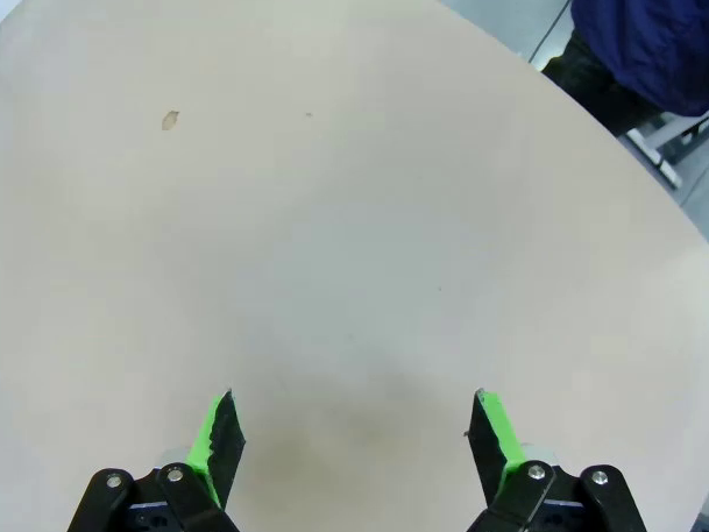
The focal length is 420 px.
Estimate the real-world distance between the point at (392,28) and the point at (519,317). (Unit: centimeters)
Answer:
Around 24.3 centimeters
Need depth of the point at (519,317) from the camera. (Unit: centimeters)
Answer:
Around 27.3 centimeters
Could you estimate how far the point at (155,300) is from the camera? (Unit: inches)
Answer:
Around 9.4 inches
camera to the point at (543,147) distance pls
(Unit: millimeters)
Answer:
Around 305 millimeters
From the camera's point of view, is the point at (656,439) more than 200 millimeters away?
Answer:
Yes
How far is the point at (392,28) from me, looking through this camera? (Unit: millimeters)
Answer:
Around 306 millimeters
